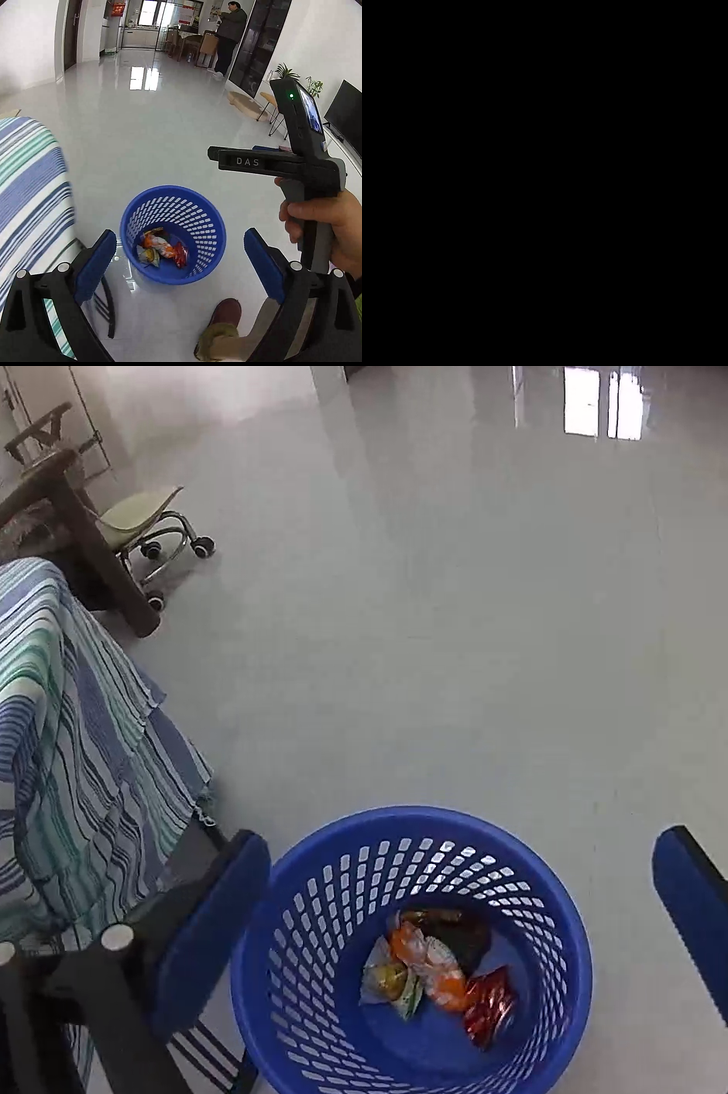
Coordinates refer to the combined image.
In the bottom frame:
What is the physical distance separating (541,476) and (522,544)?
38.1 cm

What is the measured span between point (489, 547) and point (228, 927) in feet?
3.306

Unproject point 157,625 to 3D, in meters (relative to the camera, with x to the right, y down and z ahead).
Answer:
(-0.524, -0.248, 1.087)

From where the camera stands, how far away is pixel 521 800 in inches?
23.69

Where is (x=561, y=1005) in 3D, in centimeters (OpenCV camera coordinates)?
(12.9, 19.8, 27.5)

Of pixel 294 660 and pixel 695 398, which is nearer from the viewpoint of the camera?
pixel 294 660

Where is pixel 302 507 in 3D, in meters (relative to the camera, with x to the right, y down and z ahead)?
(-0.202, -0.641, 1.282)

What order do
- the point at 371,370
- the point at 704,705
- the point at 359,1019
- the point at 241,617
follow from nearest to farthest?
the point at 359,1019, the point at 704,705, the point at 241,617, the point at 371,370

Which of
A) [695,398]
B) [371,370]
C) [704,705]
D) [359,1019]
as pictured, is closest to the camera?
[359,1019]

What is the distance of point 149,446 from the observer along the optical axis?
2.467 metres

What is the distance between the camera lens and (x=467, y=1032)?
0.413 m

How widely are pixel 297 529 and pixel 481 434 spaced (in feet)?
2.522

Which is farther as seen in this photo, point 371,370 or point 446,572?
point 371,370

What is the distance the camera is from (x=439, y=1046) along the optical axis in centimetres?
42.4

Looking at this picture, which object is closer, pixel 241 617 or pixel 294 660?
pixel 294 660

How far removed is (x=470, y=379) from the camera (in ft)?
6.254

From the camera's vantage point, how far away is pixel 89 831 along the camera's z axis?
0.324 m

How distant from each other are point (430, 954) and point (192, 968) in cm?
44.2

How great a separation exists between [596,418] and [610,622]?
123.0 centimetres

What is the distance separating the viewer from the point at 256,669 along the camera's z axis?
0.891 m

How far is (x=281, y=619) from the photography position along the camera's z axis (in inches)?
37.99

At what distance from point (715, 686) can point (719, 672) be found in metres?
0.036

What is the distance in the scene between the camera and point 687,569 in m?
0.780
